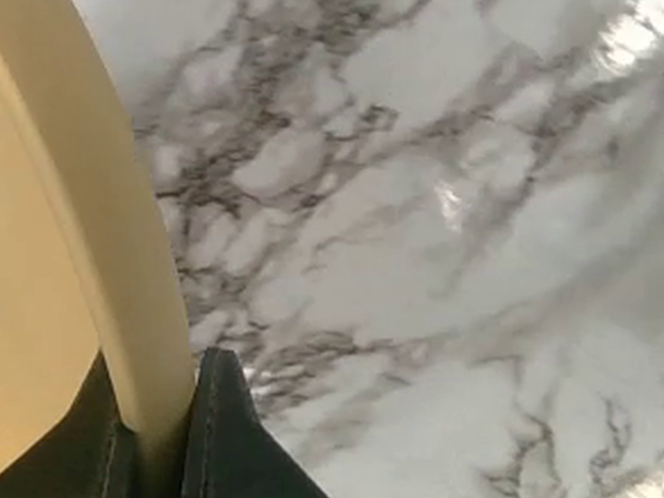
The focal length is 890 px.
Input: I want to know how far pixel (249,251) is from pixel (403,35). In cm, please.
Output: 10.4
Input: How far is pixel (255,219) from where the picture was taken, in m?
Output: 0.362
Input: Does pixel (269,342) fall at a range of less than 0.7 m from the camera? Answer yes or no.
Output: Yes.
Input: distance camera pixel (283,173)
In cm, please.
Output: 36.0
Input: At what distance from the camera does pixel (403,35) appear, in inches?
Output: 13.8
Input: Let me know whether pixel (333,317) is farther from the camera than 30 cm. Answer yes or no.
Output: Yes.
